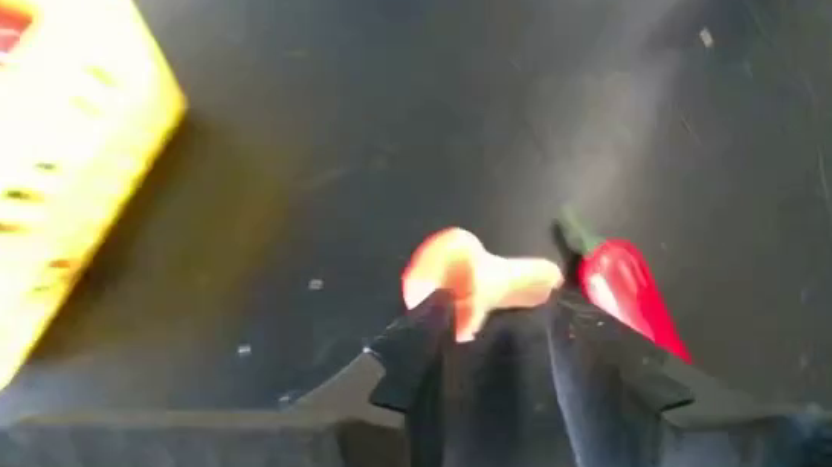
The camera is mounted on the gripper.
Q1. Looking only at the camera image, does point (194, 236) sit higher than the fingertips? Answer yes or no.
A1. Yes

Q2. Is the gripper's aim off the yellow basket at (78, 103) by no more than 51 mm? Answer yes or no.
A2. No

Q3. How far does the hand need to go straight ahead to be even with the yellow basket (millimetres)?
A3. 7 mm

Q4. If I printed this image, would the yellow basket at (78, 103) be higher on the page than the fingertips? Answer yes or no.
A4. Yes

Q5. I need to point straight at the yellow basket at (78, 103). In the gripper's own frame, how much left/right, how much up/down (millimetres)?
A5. 90 mm left; 45 mm up

